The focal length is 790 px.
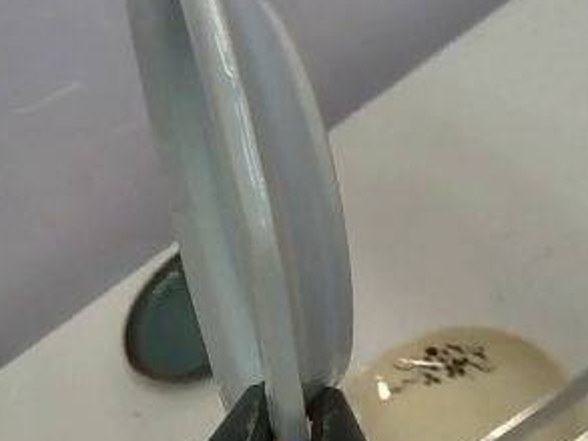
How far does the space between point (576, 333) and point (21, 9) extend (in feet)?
1.490

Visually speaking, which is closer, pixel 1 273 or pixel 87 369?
pixel 87 369

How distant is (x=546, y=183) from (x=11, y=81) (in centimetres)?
40.5

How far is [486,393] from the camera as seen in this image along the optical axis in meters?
0.424

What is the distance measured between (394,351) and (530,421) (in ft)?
0.617

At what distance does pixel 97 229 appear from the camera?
0.706 m

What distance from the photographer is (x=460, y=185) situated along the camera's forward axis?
22.04 inches

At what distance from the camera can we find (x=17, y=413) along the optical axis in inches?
24.54

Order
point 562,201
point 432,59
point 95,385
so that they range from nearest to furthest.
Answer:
point 562,201
point 95,385
point 432,59

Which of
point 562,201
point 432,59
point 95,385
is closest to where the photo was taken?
point 562,201

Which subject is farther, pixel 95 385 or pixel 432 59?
pixel 432 59

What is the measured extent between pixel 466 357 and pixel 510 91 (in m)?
0.250

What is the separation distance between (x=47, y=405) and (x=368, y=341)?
27.7cm

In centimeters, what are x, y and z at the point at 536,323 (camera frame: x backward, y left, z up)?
(-44.3, -14.0, -5.9)

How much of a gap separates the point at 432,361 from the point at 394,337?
0.042 m

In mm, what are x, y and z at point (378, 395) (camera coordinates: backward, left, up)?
(-453, -50, -103)

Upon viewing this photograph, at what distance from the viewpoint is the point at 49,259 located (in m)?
0.702

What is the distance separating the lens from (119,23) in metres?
0.636

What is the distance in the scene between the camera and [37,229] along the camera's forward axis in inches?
27.00

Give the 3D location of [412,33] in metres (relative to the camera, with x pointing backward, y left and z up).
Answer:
(-0.733, -0.108, 0.168)

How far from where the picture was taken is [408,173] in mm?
598

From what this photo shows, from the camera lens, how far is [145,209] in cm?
71.5
